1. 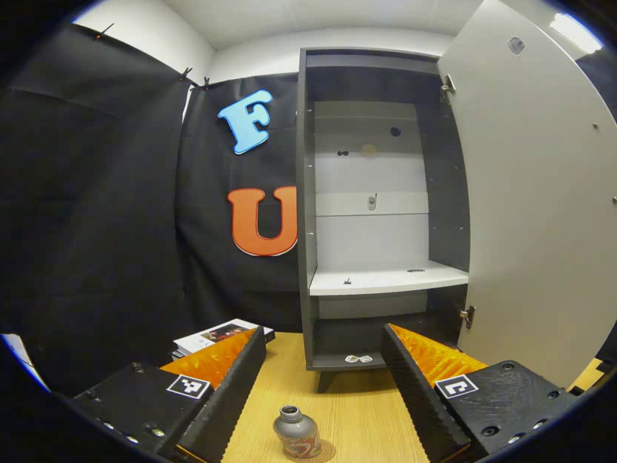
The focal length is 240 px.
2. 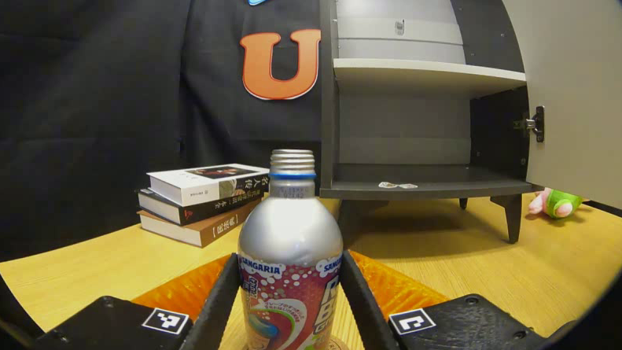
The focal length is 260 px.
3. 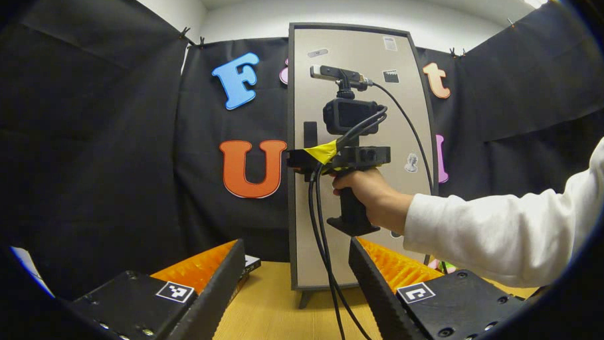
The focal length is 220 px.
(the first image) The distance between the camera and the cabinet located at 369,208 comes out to 66.1 cm.
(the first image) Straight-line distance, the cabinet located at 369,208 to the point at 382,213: 4.2 cm.
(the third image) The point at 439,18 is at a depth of 118.7 cm.
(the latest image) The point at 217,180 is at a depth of 91.2 cm.
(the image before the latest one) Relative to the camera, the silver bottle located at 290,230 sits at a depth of 11.9 cm.
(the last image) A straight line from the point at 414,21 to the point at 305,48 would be 164.8 cm long.
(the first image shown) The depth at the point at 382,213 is 65.7 cm.
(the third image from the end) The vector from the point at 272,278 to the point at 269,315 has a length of 18.2 cm.
